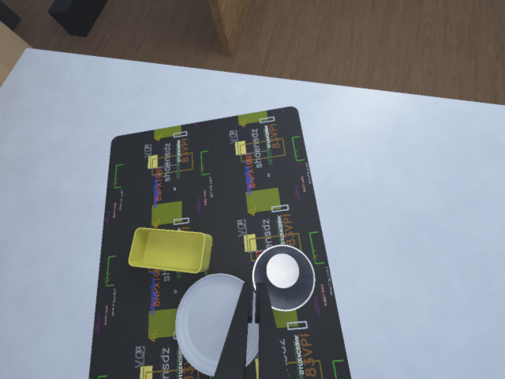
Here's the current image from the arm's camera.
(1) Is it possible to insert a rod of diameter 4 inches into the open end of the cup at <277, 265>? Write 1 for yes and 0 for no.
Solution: 0
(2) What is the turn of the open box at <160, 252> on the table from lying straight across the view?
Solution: 5°
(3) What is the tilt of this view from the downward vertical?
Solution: 18°
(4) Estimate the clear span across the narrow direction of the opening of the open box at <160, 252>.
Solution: 2 inches
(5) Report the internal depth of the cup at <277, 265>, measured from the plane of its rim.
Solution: 4 inches
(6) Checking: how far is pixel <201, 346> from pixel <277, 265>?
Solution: 6 inches
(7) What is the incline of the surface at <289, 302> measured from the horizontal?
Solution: 86°
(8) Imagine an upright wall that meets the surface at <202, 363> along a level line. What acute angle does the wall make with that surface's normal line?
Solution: 29°
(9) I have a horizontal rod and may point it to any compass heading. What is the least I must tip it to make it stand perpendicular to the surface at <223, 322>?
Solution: 90°
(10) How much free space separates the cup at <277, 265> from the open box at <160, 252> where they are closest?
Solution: 3 inches
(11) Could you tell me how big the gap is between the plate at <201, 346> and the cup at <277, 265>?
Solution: 1 inch
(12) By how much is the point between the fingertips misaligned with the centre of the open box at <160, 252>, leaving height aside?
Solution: 6 inches
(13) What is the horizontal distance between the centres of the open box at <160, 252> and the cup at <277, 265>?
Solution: 7 inches
